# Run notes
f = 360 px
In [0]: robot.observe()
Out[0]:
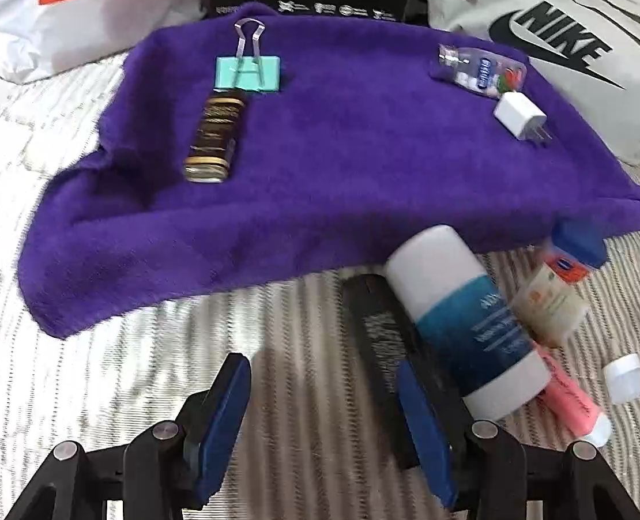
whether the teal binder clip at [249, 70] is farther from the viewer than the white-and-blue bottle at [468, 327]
yes

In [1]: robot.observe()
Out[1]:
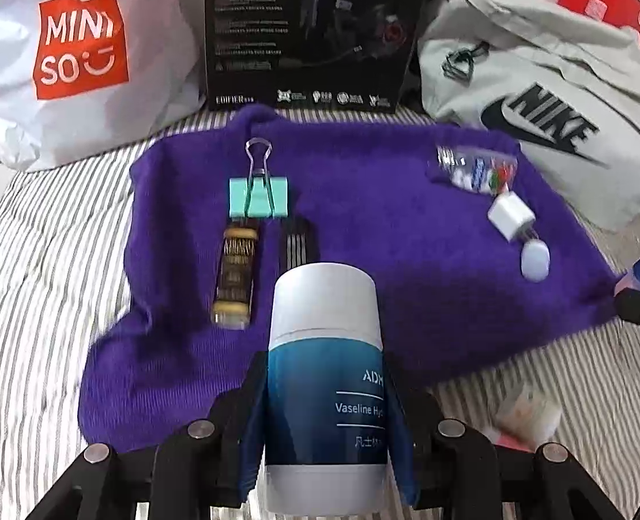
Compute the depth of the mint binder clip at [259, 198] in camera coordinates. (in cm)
24.4cm

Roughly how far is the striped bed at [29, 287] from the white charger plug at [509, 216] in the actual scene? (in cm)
37.5cm

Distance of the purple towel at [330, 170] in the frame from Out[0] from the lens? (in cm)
18.4cm

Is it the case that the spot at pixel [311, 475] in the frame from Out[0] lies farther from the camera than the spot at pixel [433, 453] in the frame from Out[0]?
yes

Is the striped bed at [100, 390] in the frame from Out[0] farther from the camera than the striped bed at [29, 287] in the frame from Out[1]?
no

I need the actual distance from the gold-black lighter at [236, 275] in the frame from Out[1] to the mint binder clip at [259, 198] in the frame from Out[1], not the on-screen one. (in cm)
6.6cm

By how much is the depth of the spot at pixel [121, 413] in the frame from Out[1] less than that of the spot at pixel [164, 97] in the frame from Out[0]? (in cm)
7.8cm

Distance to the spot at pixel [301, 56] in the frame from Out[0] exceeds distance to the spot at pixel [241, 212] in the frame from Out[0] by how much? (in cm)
12.4cm

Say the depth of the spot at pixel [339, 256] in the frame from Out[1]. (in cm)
23.4cm

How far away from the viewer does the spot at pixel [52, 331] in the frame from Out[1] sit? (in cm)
18.1cm

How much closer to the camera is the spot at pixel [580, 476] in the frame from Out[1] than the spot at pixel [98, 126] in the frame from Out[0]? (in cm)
9.5cm

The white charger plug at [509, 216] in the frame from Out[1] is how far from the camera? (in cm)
25.2cm

